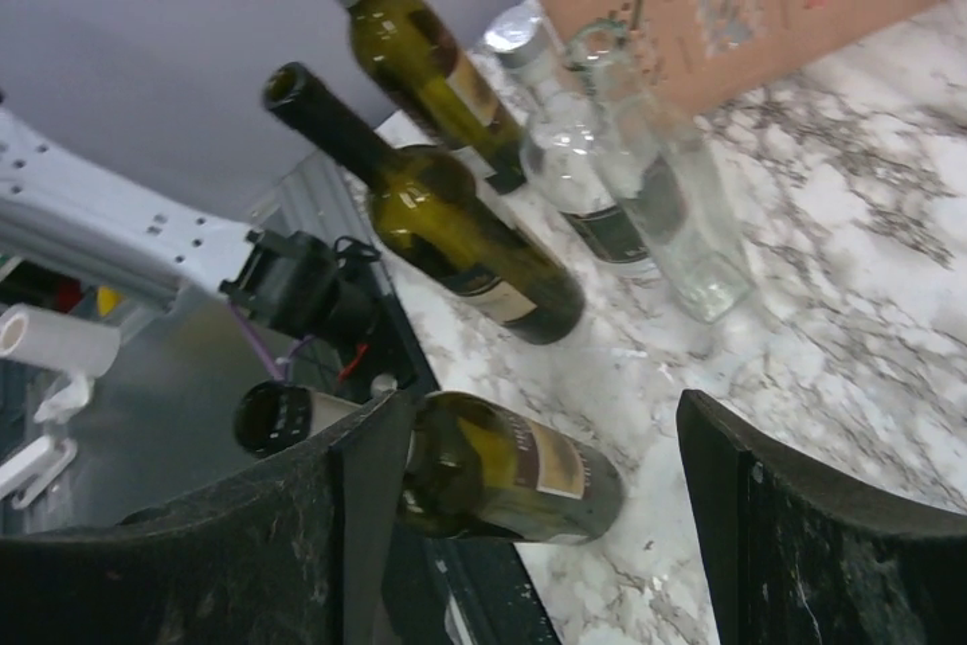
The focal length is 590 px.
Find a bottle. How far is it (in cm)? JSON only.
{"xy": [462, 242], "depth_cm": 36.7}
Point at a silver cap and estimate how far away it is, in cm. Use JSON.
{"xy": [519, 39], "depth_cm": 30.7}
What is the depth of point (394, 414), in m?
0.133
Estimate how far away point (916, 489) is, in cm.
36.2
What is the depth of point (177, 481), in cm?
64.4
